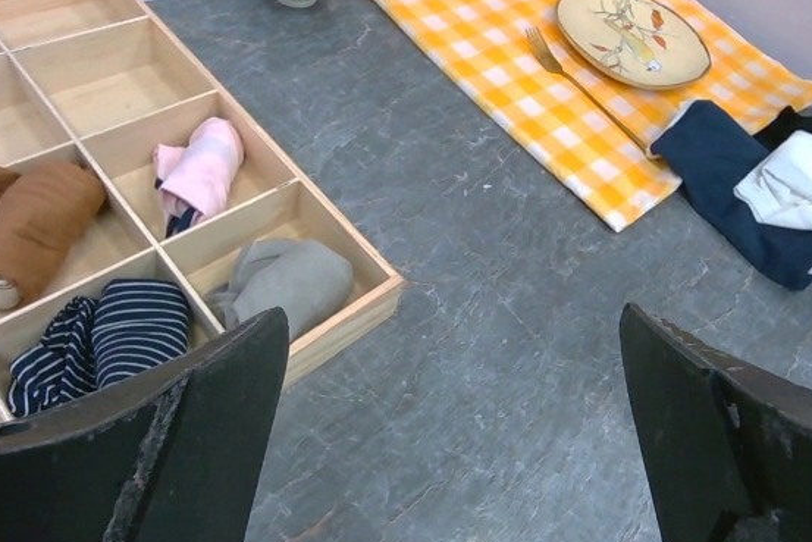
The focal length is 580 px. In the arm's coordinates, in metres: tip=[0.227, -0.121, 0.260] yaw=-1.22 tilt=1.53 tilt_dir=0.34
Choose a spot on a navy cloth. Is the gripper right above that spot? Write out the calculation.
Navy cloth: at (106, 340)
Where the gripper would land: (371, 525)
Error right in the picture ≈ -0.161 m
Error up in the picture ≈ 0.080 m
Picture right, in the arm's axes = (cos(yaw), sin(yaw)) = (cos(-1.22), sin(-1.22)) = (0.344, -0.939)
Picture up, in the arm's axes = (-sin(yaw), cos(yaw)) = (0.939, 0.344)
Move = error right × picture right + error up × picture up = -0.161 × (0.344, -0.939) + 0.080 × (0.939, 0.344) = (0.020, 0.179) m
Target = tip + move = (0.227, -0.121) + (0.020, 0.179) = (0.247, 0.058) m
Length of the move = √(0.020² + 0.179²) = 0.180 m
Lined up (within 0.02 m)? 0.180 ≥ 0.02, so no
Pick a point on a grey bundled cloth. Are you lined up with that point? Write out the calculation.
Grey bundled cloth: at (301, 278)
Where the gripper would land: (371, 525)
Error right in the picture ≈ -0.060 m
Error up in the picture ≈ 0.130 m
Picture right, in the arm's axes = (cos(yaw), sin(yaw)) = (cos(-1.22), sin(-1.22)) = (0.344, -0.939)
Picture up, in the arm's axes = (-sin(yaw), cos(yaw)) = (0.939, 0.344)
Move = error right × picture right + error up × picture up = -0.060 × (0.344, -0.939) + 0.130 × (0.939, 0.344) = (0.101, 0.101) m
Target = tip + move = (0.227, -0.121) + (0.101, 0.101) = (0.328, -0.020) m
Length of the move = √(0.101² + 0.101²) = 0.143 m
Lined up (within 0.02 m)? 0.143 ≥ 0.02, so no
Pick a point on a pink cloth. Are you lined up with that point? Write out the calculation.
Pink cloth: at (194, 172)
Where the gripper would land: (371, 525)
Error right in the picture ≈ -0.148 m
Error up in the picture ≈ 0.213 m
Picture right, in the arm's axes = (cos(yaw), sin(yaw)) = (cos(-1.22), sin(-1.22)) = (0.344, -0.939)
Picture up, in the arm's axes = (-sin(yaw), cos(yaw)) = (0.939, 0.344)
Move = error right × picture right + error up × picture up = -0.148 × (0.344, -0.939) + 0.213 × (0.939, 0.344) = (0.149, 0.212) m
Target = tip + move = (0.227, -0.121) + (0.149, 0.212) = (0.376, 0.091) m
Length of the move = √(0.149² + 0.212²) = 0.259 m
Lined up (within 0.02 m)? 0.259 ≥ 0.02, so no
